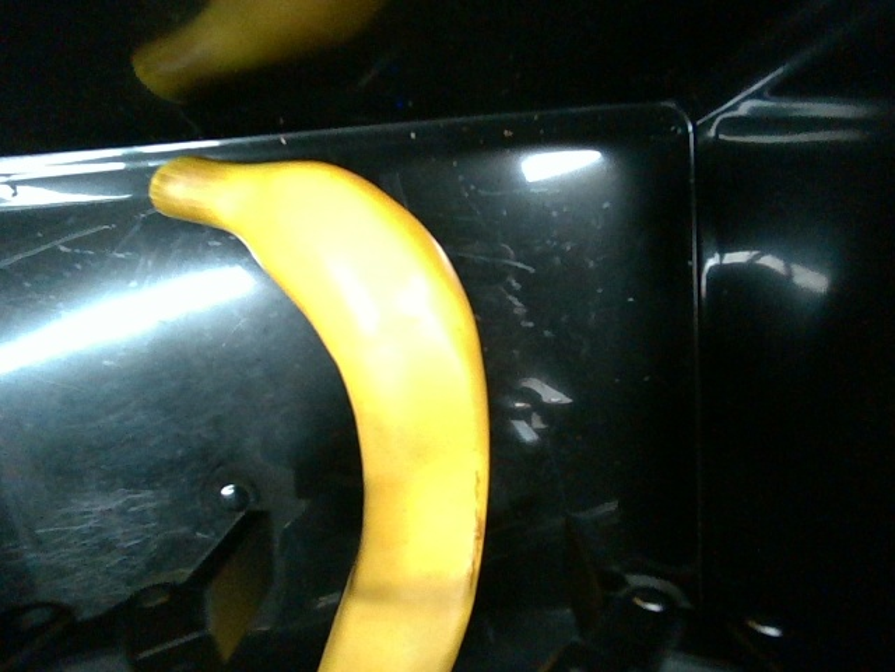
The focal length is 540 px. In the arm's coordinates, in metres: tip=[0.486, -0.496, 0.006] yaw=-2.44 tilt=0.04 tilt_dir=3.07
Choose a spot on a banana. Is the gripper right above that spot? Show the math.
Banana: pixel (374, 283)
Going straight down, the gripper lands at: (417, 547)
Offset right in the image ~ -0.007 m
Offset up in the image ~ 0.080 m
Image right, in the arm's axes = (cos(yaw), sin(yaw)) = (cos(-2.44), sin(-2.44)) = (-0.764, -0.645)
Image up, in the arm's axes = (-sin(yaw), cos(yaw)) = (0.645, -0.764)
Move = offset right * image right + offset up * image up = -0.007 * (-0.764, -0.645) + 0.080 * (0.645, -0.764) = (0.057, -0.057) m
Target = tip + move = (0.486, -0.496) + (0.057, -0.057) = (0.543, -0.553) m
Distance to move = sqrt(0.057**2 + (-0.057)**2) = 0.081 m
Lined up (within 0.02 m)? 0.081 >= 0.02, so no
